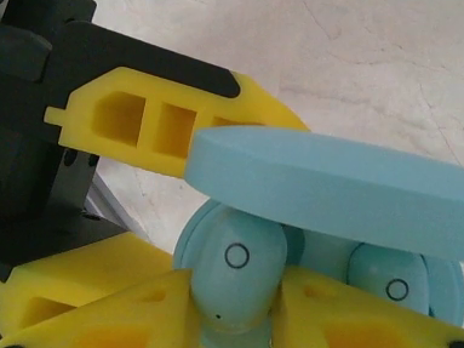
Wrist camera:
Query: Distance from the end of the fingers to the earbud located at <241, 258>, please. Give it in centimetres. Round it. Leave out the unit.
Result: 2
